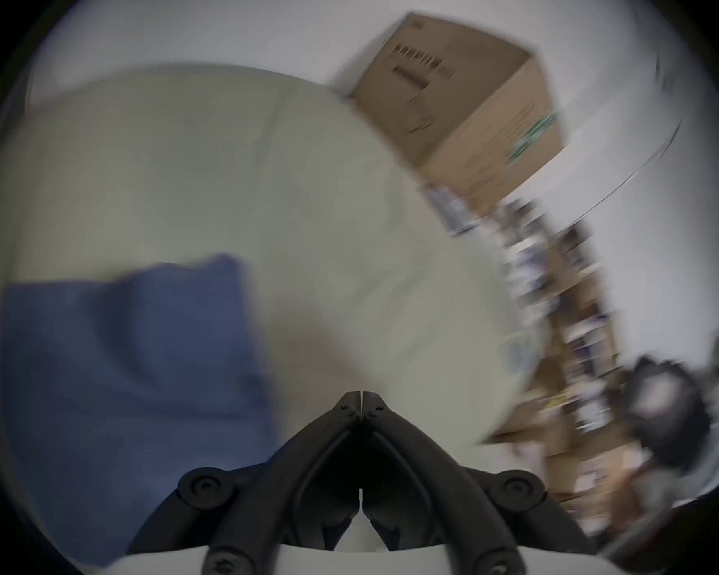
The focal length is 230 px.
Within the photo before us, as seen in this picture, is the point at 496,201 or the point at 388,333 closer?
the point at 388,333

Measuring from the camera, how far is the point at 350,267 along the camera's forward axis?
25.4 centimetres

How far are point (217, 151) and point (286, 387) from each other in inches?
11.49

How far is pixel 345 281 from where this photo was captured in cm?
24.0

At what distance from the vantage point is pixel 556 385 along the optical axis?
85.9 centimetres

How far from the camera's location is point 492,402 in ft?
0.992

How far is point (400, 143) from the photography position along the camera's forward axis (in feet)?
1.893

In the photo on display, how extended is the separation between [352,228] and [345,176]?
0.121m

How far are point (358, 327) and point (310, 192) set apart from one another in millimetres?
183

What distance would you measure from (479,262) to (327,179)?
410 millimetres

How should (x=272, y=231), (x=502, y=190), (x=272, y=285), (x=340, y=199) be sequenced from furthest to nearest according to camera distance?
1. (x=502, y=190)
2. (x=340, y=199)
3. (x=272, y=231)
4. (x=272, y=285)

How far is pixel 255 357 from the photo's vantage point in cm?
15.6

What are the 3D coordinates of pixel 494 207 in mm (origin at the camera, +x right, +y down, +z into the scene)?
(590, -356, 852)

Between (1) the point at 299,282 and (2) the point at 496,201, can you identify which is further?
(2) the point at 496,201

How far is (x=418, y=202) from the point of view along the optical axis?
471 millimetres

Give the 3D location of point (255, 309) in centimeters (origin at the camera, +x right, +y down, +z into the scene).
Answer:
(-8.4, 1.8, 17.2)

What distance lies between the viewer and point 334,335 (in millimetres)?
204

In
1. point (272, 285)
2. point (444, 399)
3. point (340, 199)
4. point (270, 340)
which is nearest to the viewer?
point (270, 340)

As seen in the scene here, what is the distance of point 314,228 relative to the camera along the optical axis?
0.252m

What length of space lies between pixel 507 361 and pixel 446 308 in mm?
212

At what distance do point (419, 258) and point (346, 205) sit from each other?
5.46 inches

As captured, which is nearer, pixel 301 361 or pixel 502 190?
pixel 301 361

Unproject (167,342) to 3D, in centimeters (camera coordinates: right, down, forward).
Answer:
(-13.7, 3.7, 12.1)
